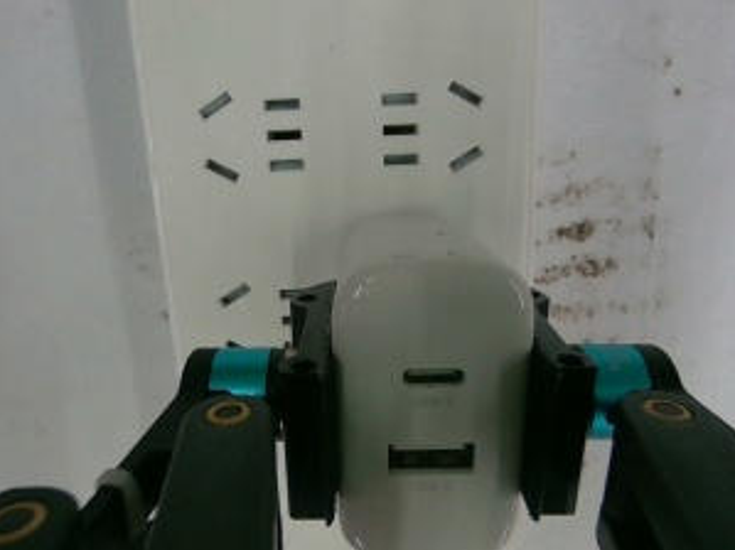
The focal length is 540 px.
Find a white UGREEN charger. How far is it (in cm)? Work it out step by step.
Pixel: (433, 305)
Endpoints: (340, 386), (524, 386)
Size in pixels = 524 − 340 = 184 px
Physical size ≈ 2.9 cm
Depth = focal length × physical size ÷ size in pixels = 540 × 2.9 ÷ 184 = 8.5 cm
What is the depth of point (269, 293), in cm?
12.4
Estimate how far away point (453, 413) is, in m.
0.084
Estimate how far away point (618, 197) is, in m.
0.147
